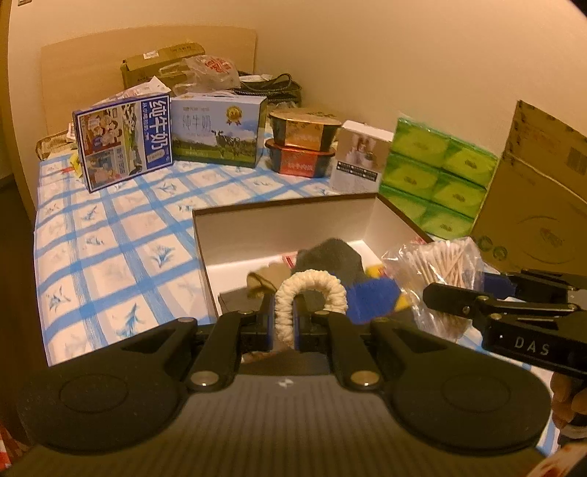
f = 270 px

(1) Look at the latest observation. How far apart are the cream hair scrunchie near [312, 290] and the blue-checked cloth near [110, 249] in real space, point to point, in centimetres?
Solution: 44.5 centimetres
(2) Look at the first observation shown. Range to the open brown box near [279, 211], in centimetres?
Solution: 43.4 centimetres
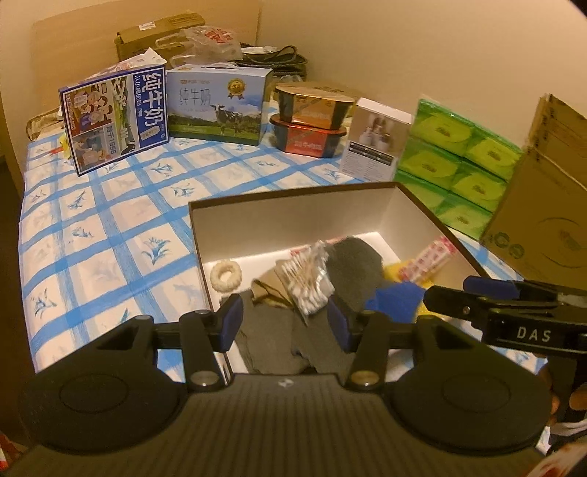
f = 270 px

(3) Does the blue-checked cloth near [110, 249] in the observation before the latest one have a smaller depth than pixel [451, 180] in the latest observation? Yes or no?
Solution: yes
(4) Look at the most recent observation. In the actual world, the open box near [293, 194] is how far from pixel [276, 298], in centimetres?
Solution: 13.9 centimetres
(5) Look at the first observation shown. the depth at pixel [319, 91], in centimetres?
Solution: 132.9 centimetres
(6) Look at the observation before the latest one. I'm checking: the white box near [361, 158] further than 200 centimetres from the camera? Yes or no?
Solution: no
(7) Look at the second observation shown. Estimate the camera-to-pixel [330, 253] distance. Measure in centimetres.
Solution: 34.5 centimetres
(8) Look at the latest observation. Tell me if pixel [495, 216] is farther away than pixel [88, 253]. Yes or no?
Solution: yes
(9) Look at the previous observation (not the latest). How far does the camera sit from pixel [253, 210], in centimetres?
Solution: 41.3 centimetres
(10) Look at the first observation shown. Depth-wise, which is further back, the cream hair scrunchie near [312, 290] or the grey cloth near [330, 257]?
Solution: the grey cloth
